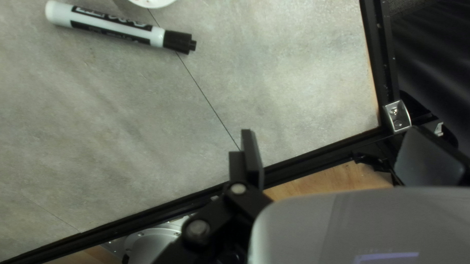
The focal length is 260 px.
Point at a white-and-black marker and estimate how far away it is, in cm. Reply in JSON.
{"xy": [66, 15], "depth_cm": 19.9}
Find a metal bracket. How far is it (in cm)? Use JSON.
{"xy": [399, 124], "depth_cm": 28.4}
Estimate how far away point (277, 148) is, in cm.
31.1
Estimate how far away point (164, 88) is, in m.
0.258
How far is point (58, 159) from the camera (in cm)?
30.3
